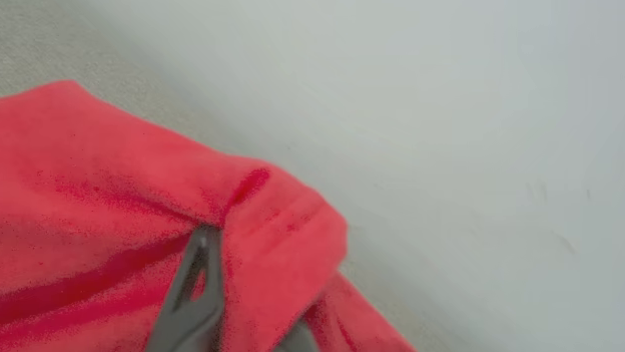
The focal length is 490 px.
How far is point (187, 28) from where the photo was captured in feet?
1.95

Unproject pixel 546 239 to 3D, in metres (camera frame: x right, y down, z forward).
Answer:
(0.223, 0.062, 0.511)

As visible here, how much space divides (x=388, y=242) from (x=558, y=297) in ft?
0.58

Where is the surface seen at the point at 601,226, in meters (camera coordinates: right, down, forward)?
(0.258, 0.046, 0.483)

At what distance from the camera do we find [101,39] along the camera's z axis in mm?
483

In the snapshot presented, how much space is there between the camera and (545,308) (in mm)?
541

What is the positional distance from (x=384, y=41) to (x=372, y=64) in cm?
2.5

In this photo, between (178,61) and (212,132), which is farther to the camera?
(178,61)

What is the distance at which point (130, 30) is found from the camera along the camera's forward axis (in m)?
0.64

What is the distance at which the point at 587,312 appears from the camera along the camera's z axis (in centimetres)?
52.4

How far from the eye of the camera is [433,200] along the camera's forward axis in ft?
1.79

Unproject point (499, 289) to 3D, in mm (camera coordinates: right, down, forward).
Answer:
(198, 123, 558)

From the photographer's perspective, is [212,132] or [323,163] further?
[323,163]

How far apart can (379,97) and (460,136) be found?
3.44 inches

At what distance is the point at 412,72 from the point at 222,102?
23.9 cm

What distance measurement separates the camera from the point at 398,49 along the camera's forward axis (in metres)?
0.49

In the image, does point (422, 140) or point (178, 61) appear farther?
point (178, 61)

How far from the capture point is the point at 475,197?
52.5 cm

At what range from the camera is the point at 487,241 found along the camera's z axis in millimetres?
540

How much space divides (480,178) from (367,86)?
0.14 meters

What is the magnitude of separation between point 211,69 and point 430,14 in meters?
0.26
